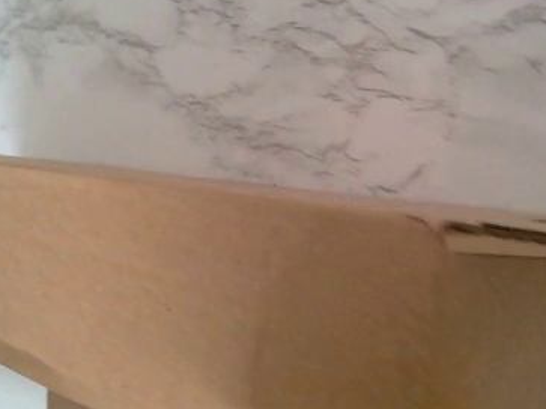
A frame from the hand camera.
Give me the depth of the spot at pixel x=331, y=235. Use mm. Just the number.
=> 92
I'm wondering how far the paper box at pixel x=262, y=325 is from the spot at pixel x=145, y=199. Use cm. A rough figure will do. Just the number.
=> 4
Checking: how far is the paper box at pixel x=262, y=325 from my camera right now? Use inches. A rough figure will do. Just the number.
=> 4
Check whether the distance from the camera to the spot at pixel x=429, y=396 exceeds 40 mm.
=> Yes.
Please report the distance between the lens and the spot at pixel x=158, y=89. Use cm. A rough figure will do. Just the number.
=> 35
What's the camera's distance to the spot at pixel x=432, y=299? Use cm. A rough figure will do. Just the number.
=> 8
